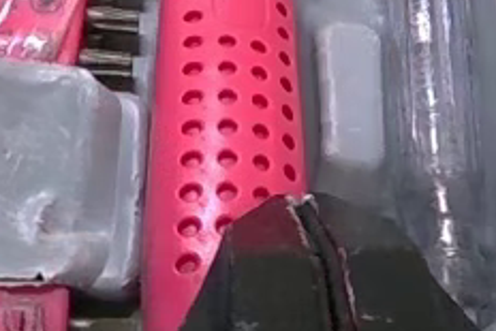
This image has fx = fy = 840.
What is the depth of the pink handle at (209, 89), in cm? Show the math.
True size: about 2.0 cm
Endpoints: (157, 87), (298, 93)
Apparent size = sqrt((298 - 157)^2 + (93 - 87)^2) = 141 px
Depth = focal length * true size / apparent size = 840 * 2.0 / 141 = 11.9 cm
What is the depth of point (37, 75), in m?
0.116
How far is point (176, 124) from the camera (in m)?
0.113
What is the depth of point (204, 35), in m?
0.119
